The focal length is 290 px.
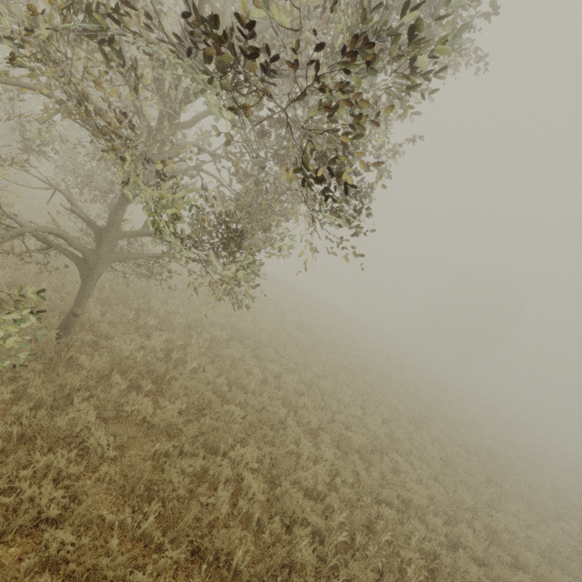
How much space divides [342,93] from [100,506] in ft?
19.2

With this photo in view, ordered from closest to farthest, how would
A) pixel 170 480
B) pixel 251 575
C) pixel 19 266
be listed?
pixel 251 575 → pixel 170 480 → pixel 19 266

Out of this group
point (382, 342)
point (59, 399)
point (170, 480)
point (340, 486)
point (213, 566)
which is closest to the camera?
point (213, 566)

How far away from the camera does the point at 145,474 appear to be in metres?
4.43

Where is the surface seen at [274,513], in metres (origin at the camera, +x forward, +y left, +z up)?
(5.52, 0.32, -4.22)

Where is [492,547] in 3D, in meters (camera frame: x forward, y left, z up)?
(7.60, -5.26, -6.71)

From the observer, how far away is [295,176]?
228 cm

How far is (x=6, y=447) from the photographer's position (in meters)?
4.14

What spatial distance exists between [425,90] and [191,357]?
735 cm

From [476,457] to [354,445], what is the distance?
1040 cm

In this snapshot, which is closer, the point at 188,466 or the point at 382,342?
the point at 188,466

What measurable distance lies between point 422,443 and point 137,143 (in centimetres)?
1414

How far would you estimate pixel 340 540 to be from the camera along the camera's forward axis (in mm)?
5355

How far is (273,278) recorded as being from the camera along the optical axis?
105 feet

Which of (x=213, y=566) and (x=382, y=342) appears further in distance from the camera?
(x=382, y=342)

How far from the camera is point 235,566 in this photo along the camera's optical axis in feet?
14.2

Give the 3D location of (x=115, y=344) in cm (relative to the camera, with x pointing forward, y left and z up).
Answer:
(682, 410, -125)

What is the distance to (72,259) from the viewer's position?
604 centimetres

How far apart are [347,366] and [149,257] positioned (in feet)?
43.5

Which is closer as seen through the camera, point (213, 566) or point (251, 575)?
point (213, 566)

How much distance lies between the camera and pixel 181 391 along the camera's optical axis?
6613 mm
